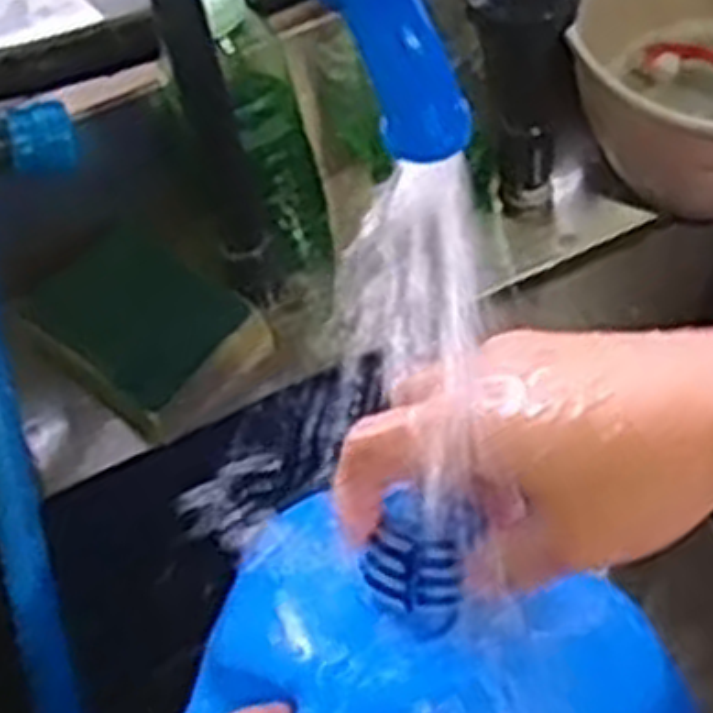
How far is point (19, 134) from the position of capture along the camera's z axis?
0.614m

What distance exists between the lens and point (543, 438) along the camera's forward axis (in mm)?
366

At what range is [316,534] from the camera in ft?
1.489

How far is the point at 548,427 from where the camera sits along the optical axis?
0.367 meters

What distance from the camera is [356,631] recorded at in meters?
0.441

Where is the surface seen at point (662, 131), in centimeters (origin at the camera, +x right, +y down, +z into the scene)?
(14.0, -10.3, 62.1)

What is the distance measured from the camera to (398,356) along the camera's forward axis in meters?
0.395

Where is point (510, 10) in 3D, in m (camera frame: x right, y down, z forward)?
(0.067, -0.150, 0.593)

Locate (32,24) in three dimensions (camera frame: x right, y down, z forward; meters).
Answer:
(-0.175, -0.181, 0.775)

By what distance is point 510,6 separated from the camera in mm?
592

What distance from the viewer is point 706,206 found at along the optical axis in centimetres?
66.2

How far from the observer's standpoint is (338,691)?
1.405 ft
